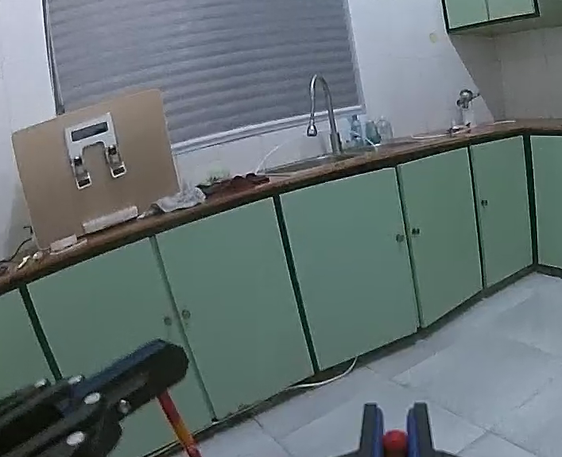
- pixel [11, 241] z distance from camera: 1.7m.
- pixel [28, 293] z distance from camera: 1.3m.
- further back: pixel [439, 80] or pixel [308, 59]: Pixel [439, 80].
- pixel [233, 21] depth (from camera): 2.1m.
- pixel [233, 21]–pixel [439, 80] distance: 1.2m.
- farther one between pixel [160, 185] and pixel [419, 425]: Pixel [160, 185].
